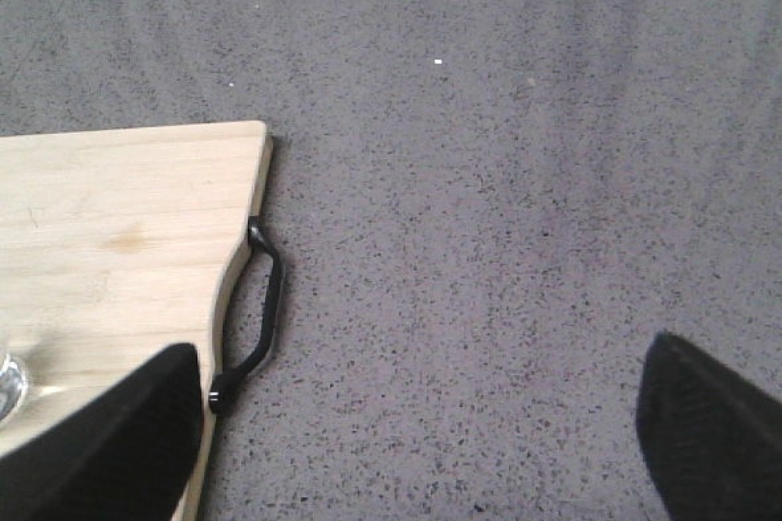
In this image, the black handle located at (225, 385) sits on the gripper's left.
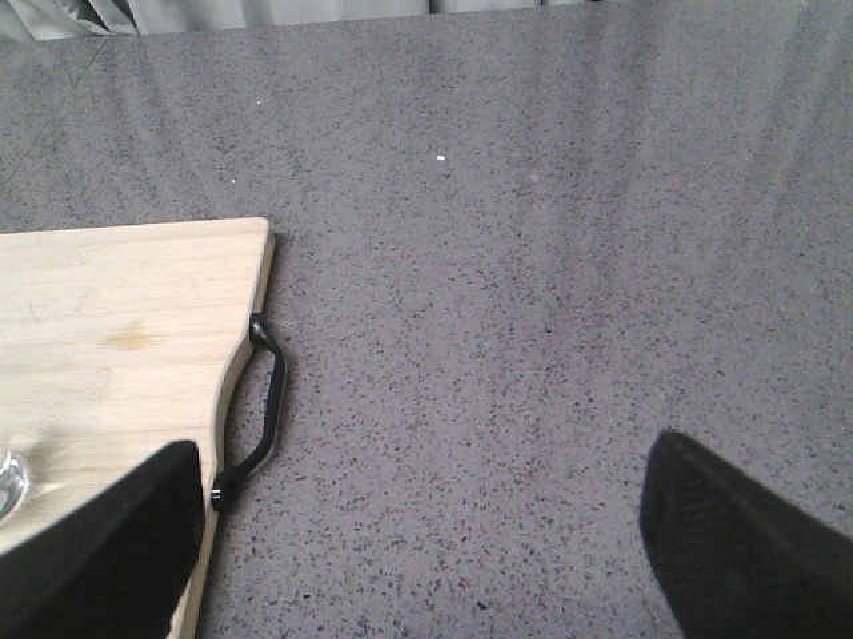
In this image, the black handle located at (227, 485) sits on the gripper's left.
